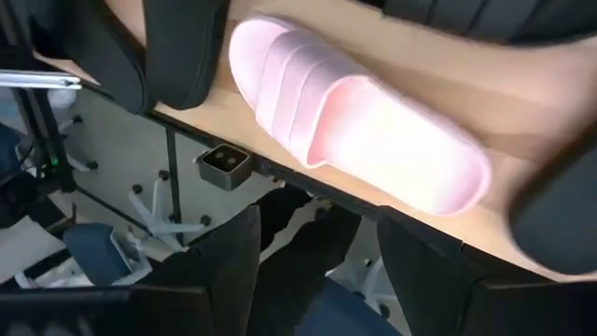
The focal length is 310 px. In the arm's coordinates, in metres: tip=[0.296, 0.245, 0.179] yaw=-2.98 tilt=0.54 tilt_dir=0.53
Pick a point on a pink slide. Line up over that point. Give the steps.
Pink slide: at (347, 125)
Going straight down, the gripper lands at: (421, 87)
Error right in the image: about -0.051 m
Error up in the image: about -0.036 m
Image right, in the arm's axes = (cos(yaw), sin(yaw)) = (cos(-2.98), sin(-2.98)) = (-0.987, -0.161)
Image up, in the arm's axes = (-sin(yaw), cos(yaw)) = (0.161, -0.987)
Move = error right * image right + error up * image up = -0.051 * (-0.987, -0.161) + (-0.036) * (0.161, -0.987) = (0.045, 0.044) m
Goal = tip + move = (0.296, 0.245) + (0.045, 0.044) = (0.341, 0.289) m
Length of the move = sqrt(0.045^2 + 0.044^2) = 0.063 m
Lined up before the move (within 0.02 m)? 0.063 >= 0.02, so no
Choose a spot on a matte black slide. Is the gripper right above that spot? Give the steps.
Matte black slide: at (185, 22)
Going straight down, the gripper lands at: (421, 87)
Error right in the image: about -0.221 m
Error up in the image: about 0.038 m
Image right, in the arm's axes = (cos(yaw), sin(yaw)) = (cos(-2.98), sin(-2.98)) = (-0.987, -0.161)
Image up, in the arm's axes = (-sin(yaw), cos(yaw)) = (0.161, -0.987)
Move = error right * image right + error up * image up = -0.221 * (-0.987, -0.161) + 0.038 * (0.161, -0.987) = (0.224, -0.002) m
Goal = tip + move = (0.296, 0.245) + (0.224, -0.002) = (0.520, 0.243) m
Length of the move = sqrt(0.224^2 + (-0.002)^2) = 0.224 m
Lined up (within 0.02 m)? 0.224 >= 0.02, so no
